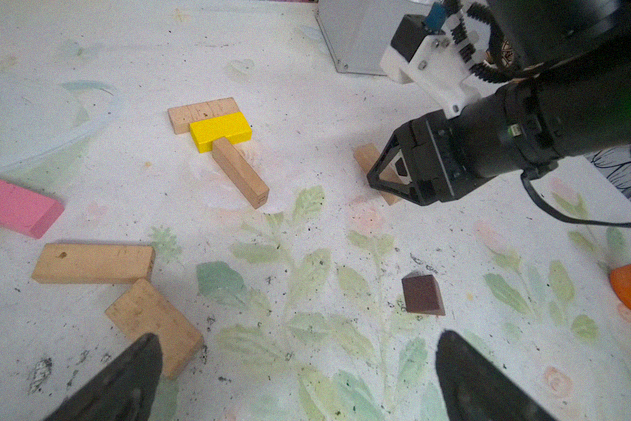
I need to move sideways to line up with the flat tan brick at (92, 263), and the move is 15.4 centimetres to the left.
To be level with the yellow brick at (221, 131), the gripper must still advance 24.3 centimetres.
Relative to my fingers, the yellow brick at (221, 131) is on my left.
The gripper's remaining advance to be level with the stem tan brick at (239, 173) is 19.2 centimetres.
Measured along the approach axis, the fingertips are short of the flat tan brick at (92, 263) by 10.7 centimetres.
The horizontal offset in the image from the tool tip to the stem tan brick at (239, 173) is 5.6 centimetres to the left.
